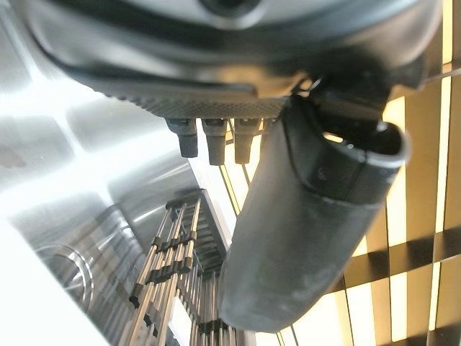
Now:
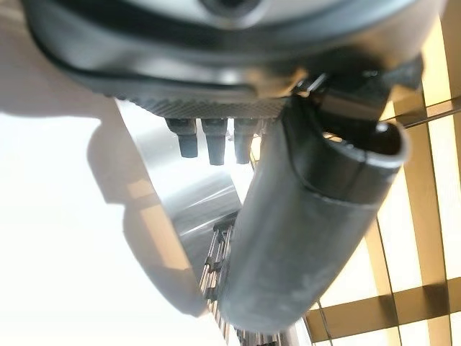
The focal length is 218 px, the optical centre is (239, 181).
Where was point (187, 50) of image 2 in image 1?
on the gripper
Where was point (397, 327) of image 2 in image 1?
[345, 289]
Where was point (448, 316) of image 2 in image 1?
[389, 277]
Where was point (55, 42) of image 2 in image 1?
on the gripper
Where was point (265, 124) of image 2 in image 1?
on the gripper
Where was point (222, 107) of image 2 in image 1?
on the gripper
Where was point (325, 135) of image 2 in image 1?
on the gripper
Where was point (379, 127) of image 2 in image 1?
on the gripper
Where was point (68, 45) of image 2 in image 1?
on the gripper
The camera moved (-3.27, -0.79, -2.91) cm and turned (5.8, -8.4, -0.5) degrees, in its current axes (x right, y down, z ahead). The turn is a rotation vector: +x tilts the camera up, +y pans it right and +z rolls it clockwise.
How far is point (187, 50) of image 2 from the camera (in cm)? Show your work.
Match in image 1: it moves with the camera, so can't triangulate
Depth ≈ 4.7 cm
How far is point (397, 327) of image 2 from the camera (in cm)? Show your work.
Match in image 1: (345, 289)
Lens distortion: small
Without the rotation = (345, 289) rotated by (-5.8, 8.4, 0.5) degrees = (395, 331)
Shift in y = 331 - 327 = 4 px, too small to triangulate
Depth ≈ 76.4 cm
